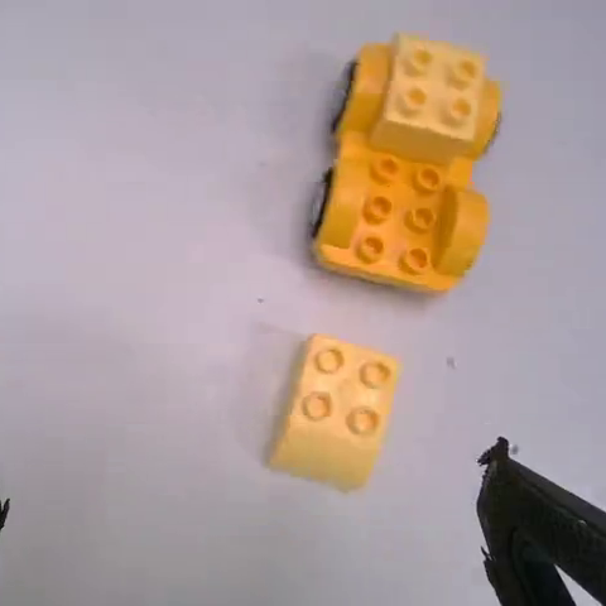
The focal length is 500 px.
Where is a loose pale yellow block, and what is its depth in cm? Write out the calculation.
Pixel: (336, 410)
Edges: (315, 479), (357, 346)
Span in pixels = √((357 − 315)² + (479 − 346)²) = 139 px
Actual span ≈ 4.8 cm
Depth = focal length × actual span ÷ span in pixels = 500 × 4.8 ÷ 139 = 17.3 cm
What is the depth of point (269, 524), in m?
0.175
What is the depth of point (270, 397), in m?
0.184
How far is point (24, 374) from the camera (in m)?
0.180
